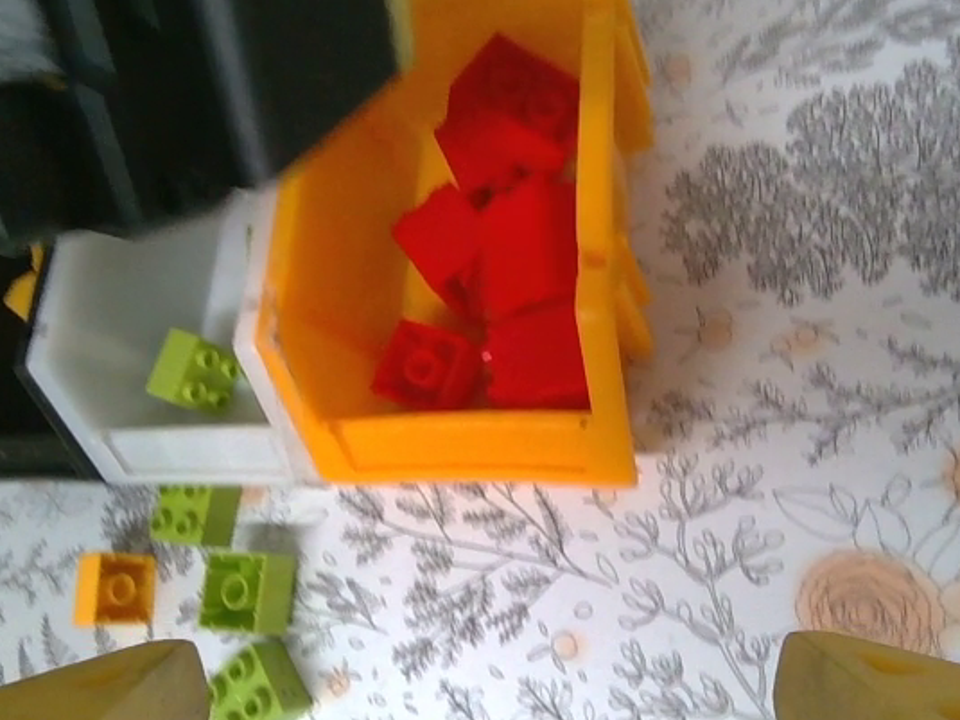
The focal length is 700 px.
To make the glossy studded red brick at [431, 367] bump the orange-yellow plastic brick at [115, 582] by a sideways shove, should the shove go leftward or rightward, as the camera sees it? leftward
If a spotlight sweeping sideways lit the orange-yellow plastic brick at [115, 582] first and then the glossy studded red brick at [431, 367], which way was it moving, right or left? right
